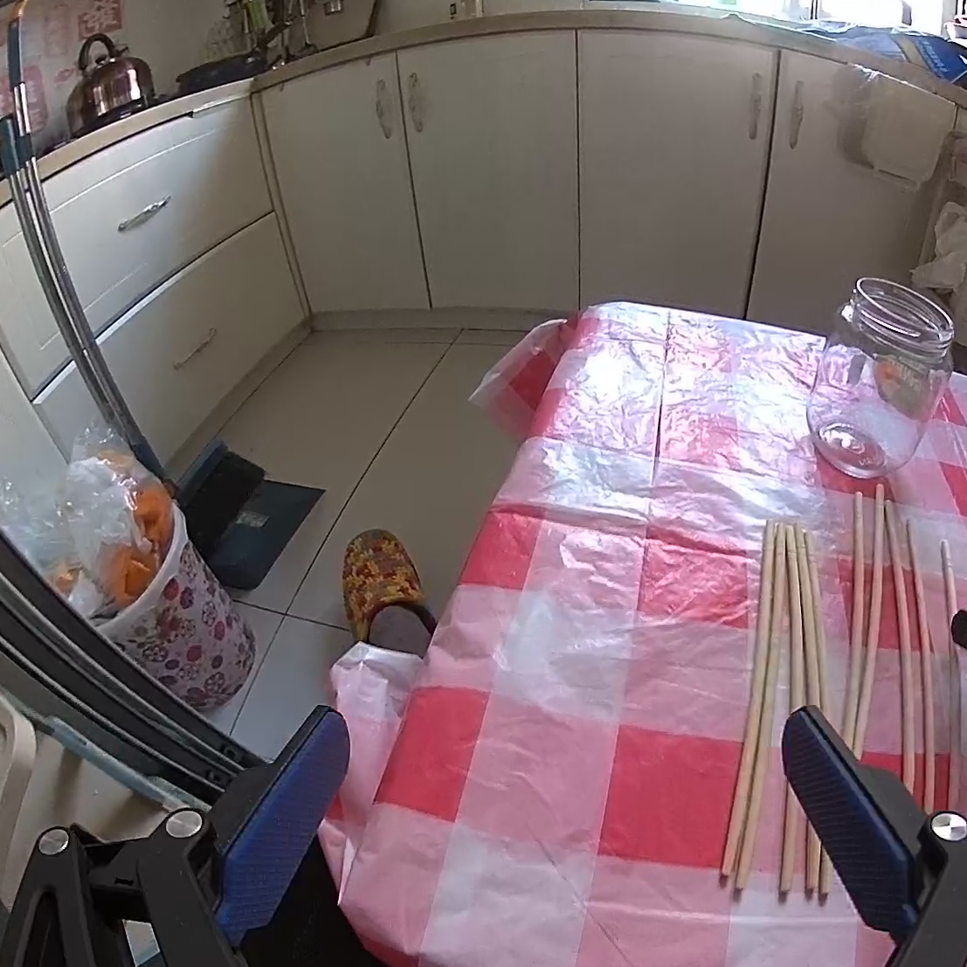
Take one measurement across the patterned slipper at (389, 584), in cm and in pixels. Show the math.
Actual size ~ 10.4 cm
Endpoints: (344, 603), (417, 574)
Size in the image = sqrt((417 - 344)**2 + (603 - 574)**2) = 79 px
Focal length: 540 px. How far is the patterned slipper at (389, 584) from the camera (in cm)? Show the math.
Depth = focal length * actual size / size in the image = 540 * 10.4 / 79 = 71.1 cm
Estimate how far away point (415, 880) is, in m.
0.17
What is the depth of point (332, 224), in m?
1.04
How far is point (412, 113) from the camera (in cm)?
80.4
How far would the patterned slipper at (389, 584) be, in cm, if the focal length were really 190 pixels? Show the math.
Depth = focal length * actual size / size in the image = 190 * 10.4 / 79 = 25.0 cm
